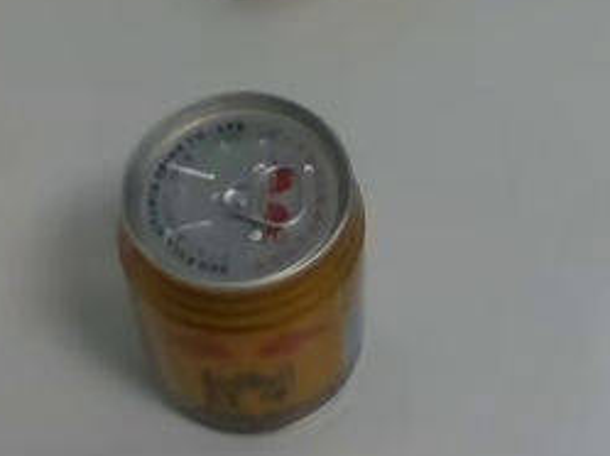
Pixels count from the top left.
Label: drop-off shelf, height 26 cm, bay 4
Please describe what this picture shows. A short gold drink can with a silver top and red markings stands upright on a plain pale surface, seen from above.
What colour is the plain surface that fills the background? Light grey
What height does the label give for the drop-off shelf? The label gives a height of 26 cm.
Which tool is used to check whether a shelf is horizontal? A spirit level
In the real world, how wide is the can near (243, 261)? 2.4 inches.
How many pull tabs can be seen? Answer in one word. One
